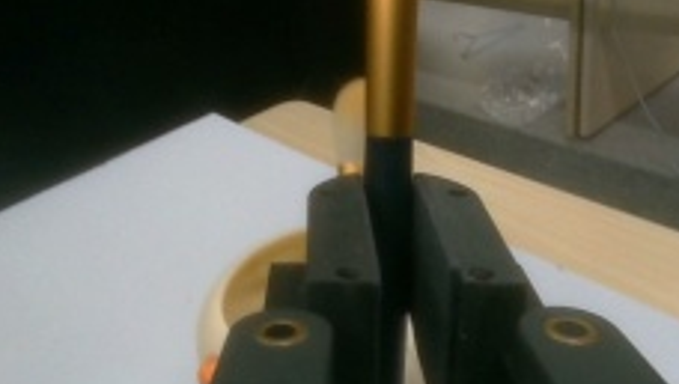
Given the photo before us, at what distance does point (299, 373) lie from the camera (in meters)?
0.06

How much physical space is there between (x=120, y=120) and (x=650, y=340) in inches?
28.55

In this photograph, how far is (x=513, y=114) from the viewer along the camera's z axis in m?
1.97

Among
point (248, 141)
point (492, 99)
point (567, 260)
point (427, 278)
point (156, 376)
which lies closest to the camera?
point (427, 278)

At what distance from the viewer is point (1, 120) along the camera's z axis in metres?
0.74

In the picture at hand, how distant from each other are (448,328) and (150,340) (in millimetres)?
335

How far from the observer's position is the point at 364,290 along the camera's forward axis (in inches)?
2.88

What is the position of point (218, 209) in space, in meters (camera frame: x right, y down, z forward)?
(-0.092, 0.014, 0.491)

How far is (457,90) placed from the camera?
218.7 centimetres

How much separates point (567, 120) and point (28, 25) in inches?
56.34

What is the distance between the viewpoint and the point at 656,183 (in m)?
1.58

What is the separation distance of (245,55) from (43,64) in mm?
335

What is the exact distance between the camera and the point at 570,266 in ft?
1.32

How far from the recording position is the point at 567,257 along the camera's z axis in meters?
0.41

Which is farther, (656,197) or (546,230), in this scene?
(656,197)

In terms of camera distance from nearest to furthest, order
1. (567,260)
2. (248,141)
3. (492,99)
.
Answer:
(567,260)
(248,141)
(492,99)

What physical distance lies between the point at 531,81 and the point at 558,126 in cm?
31.7

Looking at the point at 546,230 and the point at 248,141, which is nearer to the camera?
the point at 546,230

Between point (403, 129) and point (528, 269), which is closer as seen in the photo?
point (403, 129)

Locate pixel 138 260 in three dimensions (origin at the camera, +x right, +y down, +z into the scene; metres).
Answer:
(-0.140, 0.048, 0.450)

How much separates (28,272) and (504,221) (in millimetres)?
339

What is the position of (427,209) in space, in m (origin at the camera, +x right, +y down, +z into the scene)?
(0.012, 0.002, 0.087)

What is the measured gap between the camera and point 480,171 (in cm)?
52.8
